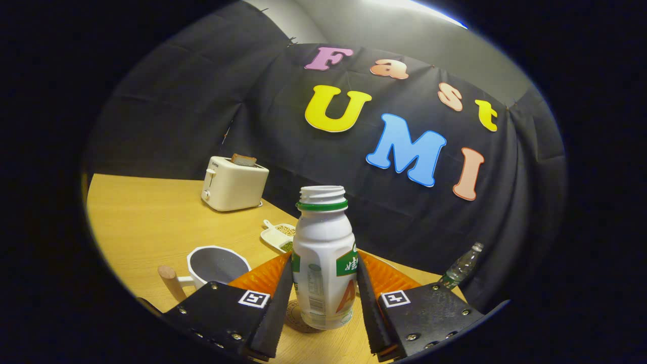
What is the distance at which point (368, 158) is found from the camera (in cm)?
64.7

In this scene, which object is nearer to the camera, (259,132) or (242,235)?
(242,235)

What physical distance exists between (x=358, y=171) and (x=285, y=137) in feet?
1.25

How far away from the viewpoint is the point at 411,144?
598mm

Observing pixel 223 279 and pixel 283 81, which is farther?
pixel 283 81

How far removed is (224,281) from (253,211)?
14.36 inches

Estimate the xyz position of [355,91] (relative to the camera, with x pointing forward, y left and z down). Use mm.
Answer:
(633, -131, -516)

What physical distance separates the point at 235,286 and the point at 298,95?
88.3 centimetres

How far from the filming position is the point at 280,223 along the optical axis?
1.597 feet

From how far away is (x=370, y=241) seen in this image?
0.67 m

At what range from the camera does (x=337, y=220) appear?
113 mm

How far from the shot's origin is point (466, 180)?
0.55 meters

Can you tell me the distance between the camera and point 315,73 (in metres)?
0.68

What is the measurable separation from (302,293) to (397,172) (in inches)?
24.53

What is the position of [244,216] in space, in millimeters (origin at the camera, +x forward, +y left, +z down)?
(434, 238, 93)

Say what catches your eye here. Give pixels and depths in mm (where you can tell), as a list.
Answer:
- black cloth wall (202,116): 525 mm
- light wooden table (146,222)
- plain pale wall (384,35)

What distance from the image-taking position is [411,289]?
0.217ft

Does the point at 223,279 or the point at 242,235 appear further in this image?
the point at 242,235
